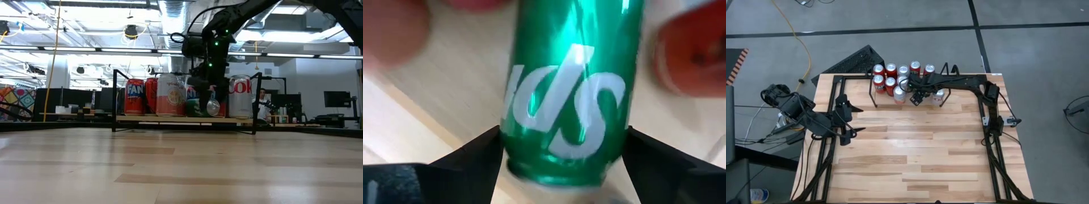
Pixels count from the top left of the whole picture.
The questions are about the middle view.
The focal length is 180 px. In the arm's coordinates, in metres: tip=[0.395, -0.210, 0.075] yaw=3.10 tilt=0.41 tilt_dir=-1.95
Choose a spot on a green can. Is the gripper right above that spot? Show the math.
Green can: at (569, 85)
Going straight down, the gripper lands at: (564, 134)
Error right in the picture ≈ -0.007 m (as if seen from straight overhead; perspective puts the point's pixel right of the landing spot)
Error up in the picture ≈ 0.024 m
Picture right, in the arm's axes = (cos(yaw), sin(yaw)) = (cos(3.10), sin(3.10)) = (-0.999, 0.042)
Picture up, in the arm's axes = (-sin(yaw), cos(yaw)) = (-0.042, -0.999)
Move = error right × picture right + error up × picture up = -0.007 × (-0.999, 0.042) + 0.024 × (-0.042, -0.999) = (0.006, -0.024) m
Goal = tip + move = (0.395, -0.210) + (0.006, -0.024) = (0.401, -0.234) m
Length of the move = √(0.006² + (-0.024)²) = 0.025 m
Lined up (within 0.02 m)? 0.025 ≥ 0.02, so no
